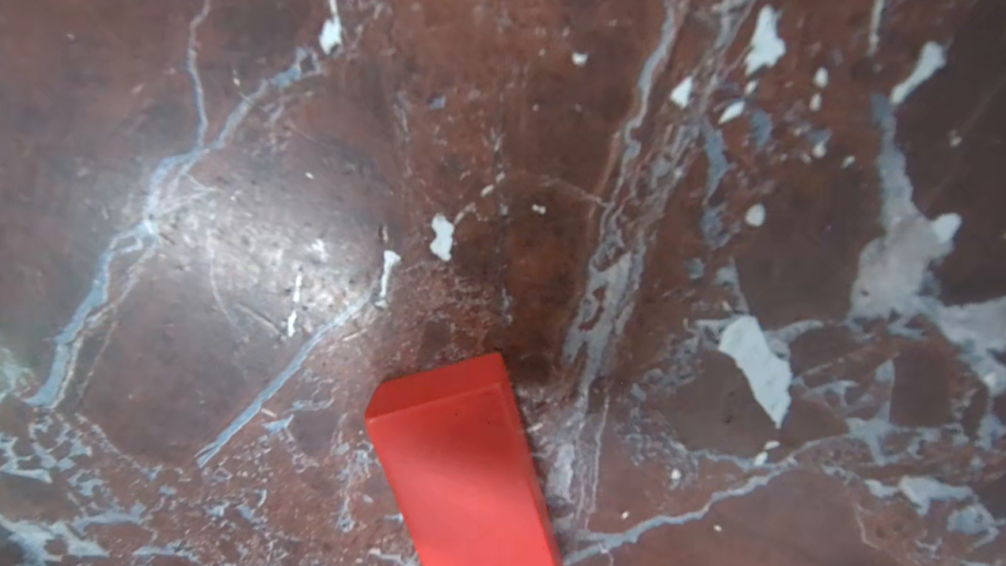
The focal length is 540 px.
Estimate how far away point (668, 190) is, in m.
0.11
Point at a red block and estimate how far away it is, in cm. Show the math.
Pixel: (440, 419)
Edges: (404, 519), (538, 482)
Size in pixels = √((538 - 404)² + (519 - 482)²) = 139 px
True size ≈ 3.0 cm
Depth = focal length · true size / size in pixels = 540 · 3.0 / 139 = 11.7 cm
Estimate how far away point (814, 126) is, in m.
0.10
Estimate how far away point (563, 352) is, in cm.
11.9
